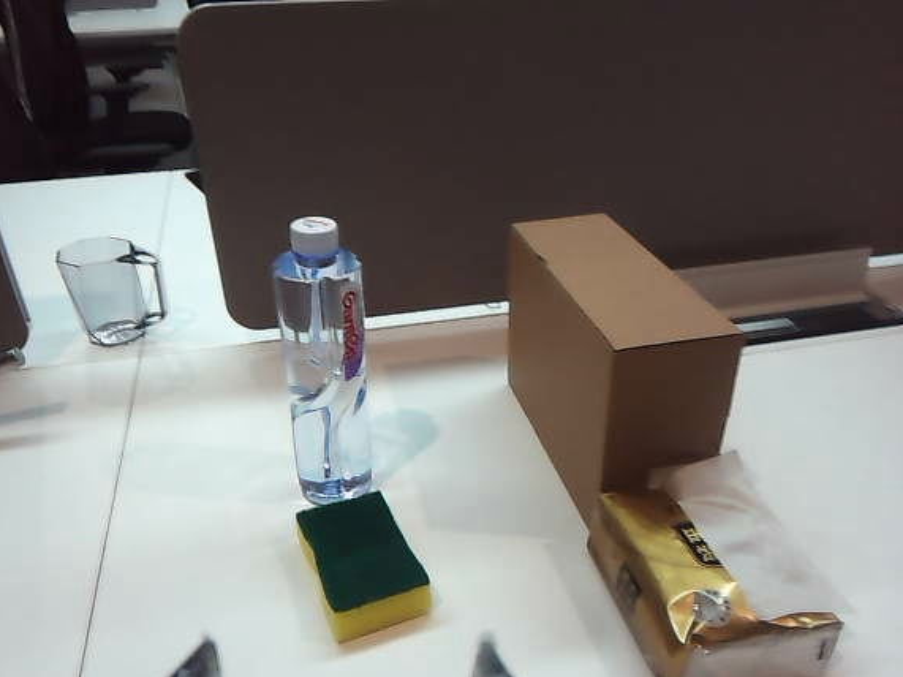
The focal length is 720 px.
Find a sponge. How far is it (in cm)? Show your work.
Pixel: (375, 584)
Edges: (319, 578), (409, 546)
Span in pixels = √((409 − 319)² + (578 − 546)²) = 96 px
Physical span ≈ 6.7 cm
Depth = focal length × physical span / span in pixels = 720 × 6.7 / 96 = 50.2 cm
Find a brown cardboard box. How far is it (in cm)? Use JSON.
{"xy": [625, 359], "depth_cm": 46.8}
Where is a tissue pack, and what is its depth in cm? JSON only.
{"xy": [709, 649], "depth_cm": 41.3}
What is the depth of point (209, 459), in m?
0.650
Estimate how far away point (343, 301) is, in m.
0.499
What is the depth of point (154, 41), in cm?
326.9
